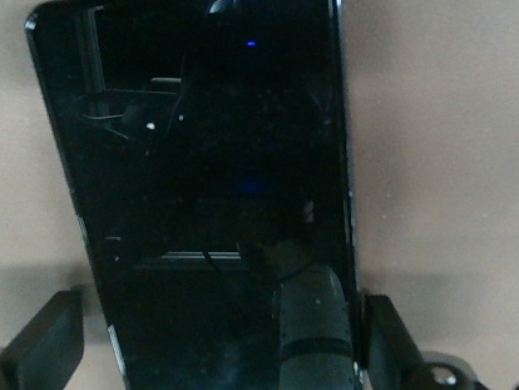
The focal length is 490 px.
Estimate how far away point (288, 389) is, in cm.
14.1
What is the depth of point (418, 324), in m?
0.149
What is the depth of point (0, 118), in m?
0.126
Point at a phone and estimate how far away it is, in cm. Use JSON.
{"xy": [194, 95], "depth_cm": 11.3}
